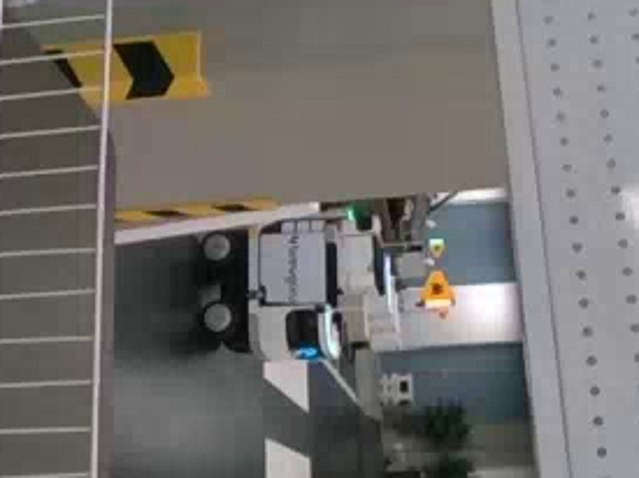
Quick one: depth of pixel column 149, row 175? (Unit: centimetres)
Roughly 226.9 centimetres.

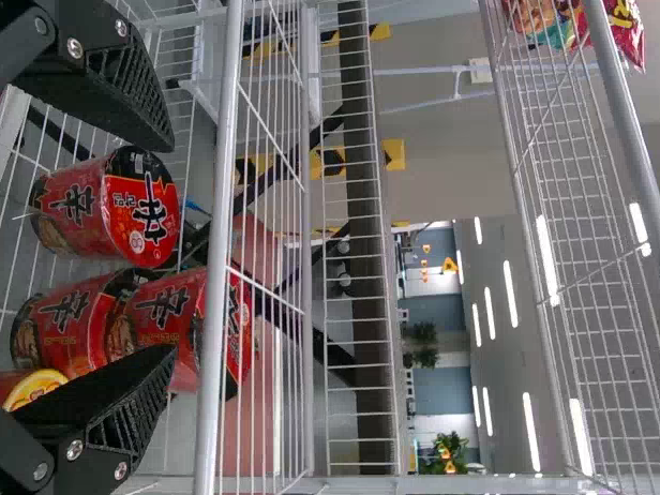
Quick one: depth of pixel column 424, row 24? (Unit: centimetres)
Roughly 186.7 centimetres.

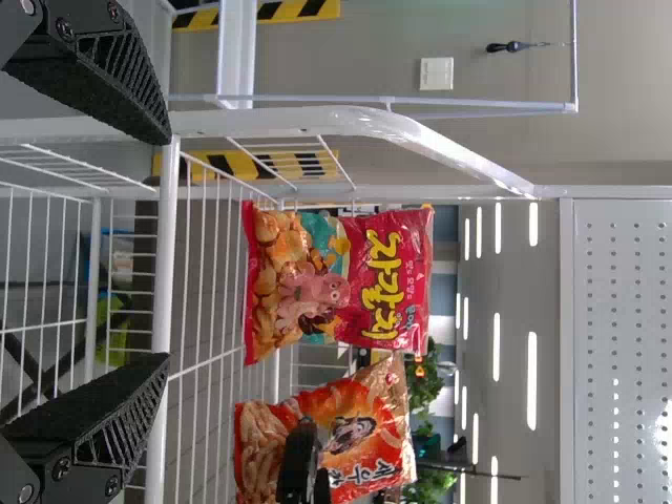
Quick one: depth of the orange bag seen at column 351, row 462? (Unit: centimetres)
Roughly 46.4 centimetres.

